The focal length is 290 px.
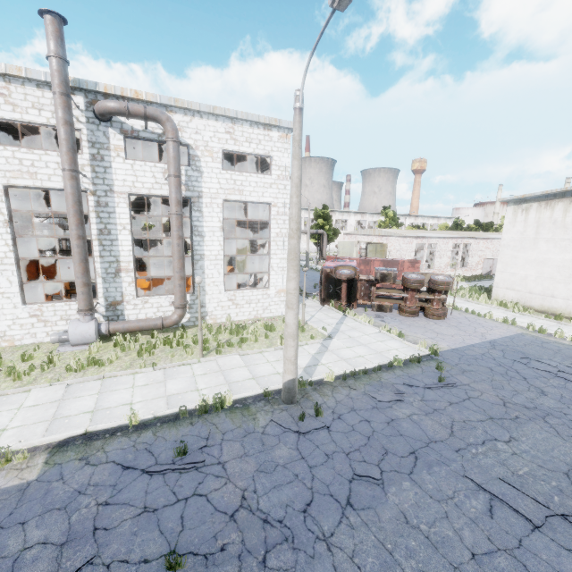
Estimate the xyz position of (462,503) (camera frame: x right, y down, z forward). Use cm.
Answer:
(364, 448, 589)

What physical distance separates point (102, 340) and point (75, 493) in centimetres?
904

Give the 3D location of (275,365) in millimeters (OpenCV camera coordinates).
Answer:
(-416, 3238, 11578)

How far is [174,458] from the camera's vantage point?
6.84 meters

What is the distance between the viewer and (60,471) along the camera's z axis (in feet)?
21.0

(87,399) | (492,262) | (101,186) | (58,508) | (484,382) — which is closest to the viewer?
(58,508)

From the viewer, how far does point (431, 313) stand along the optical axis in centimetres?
1827

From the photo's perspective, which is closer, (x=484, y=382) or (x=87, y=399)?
(x=87, y=399)

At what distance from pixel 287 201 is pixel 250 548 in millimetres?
15469

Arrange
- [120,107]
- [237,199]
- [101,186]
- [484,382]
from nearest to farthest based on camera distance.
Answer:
[484,382]
[120,107]
[101,186]
[237,199]

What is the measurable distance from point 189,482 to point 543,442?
915 centimetres

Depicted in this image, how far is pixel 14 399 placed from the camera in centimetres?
897

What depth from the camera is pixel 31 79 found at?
1141cm

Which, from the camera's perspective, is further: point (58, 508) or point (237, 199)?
point (237, 199)

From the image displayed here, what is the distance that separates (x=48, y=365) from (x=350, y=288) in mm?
16408

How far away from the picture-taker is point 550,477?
6.58 meters

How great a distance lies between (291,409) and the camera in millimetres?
8766

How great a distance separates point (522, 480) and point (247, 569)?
245 inches

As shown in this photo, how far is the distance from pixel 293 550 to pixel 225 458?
2.52 m

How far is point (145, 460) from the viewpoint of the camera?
6.71 meters

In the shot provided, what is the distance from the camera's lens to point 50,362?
11172mm

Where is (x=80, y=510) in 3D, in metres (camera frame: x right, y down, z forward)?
(-3.97, 4.35, 5.54)

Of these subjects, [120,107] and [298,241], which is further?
[120,107]
